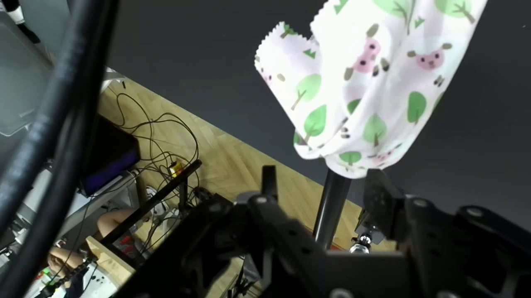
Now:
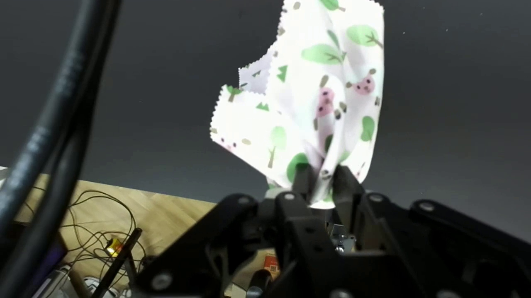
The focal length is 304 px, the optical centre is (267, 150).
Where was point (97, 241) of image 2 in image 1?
[164, 159]
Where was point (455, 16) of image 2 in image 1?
out of view
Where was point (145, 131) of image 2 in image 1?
[222, 67]
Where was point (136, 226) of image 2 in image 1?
[198, 157]
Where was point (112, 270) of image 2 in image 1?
[168, 187]
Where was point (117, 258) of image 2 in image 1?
[175, 178]
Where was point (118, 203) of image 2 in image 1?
[189, 132]
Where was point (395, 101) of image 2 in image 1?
[485, 107]
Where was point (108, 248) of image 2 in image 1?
[170, 168]
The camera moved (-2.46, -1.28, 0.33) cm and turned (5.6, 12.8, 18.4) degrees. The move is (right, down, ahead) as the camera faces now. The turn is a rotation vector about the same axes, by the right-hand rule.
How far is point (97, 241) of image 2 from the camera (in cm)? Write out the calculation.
Same point in image 1: (164, 159)
Lens distortion: small
With the camera's turn undone = (164, 159) rotated by (-5.6, -12.8, -18.4) degrees = (94, 239)
Parallax in x = 94 - 97 = -3 px, too small to triangulate
Depth ≈ 216.1 cm
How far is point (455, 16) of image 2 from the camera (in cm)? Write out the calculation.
Same point in image 1: out of view, so can't triangulate
Depth ≈ 34.1 cm
